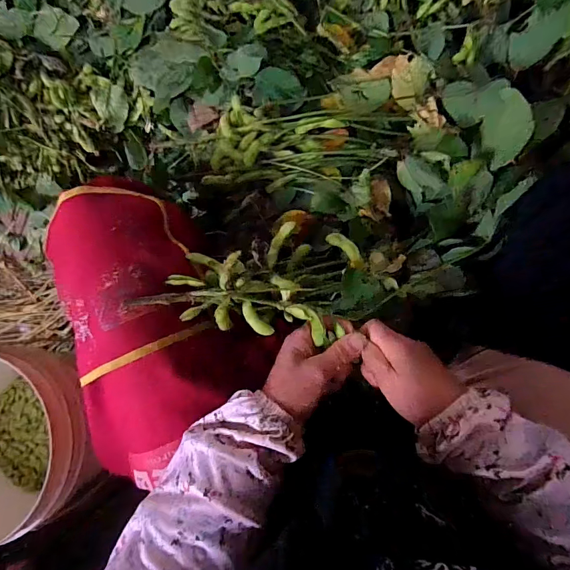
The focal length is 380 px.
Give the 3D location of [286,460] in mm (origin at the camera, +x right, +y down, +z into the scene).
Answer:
(1, 143, 308)

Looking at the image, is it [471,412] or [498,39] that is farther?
[498,39]

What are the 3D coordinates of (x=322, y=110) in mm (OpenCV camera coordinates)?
(47, -220, 477)

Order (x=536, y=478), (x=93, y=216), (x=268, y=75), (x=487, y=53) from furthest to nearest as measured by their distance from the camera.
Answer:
(x=487, y=53), (x=268, y=75), (x=93, y=216), (x=536, y=478)

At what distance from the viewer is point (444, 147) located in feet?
1.447

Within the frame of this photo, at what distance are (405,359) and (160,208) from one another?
27.5cm

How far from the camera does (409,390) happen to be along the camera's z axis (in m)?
0.293

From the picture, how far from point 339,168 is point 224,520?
38.5 centimetres

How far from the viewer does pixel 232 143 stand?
0.464 m

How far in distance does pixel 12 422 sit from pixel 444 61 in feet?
2.917

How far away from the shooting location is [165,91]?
1.725 ft

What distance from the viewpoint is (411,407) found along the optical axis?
0.292 m

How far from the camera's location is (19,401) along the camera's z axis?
0.678m

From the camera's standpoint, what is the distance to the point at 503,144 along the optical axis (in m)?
0.440

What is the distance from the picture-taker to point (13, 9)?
0.577m

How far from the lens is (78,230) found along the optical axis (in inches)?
13.51

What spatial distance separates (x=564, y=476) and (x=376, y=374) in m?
0.137

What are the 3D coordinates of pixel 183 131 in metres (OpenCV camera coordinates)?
(-0.154, -0.233, 0.572)

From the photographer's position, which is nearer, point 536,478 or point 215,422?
point 536,478

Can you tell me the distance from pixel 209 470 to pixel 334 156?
36.3 cm

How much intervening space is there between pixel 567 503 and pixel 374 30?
568 millimetres

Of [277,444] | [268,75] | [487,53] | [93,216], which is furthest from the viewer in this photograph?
[487,53]

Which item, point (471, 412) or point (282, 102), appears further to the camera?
point (282, 102)
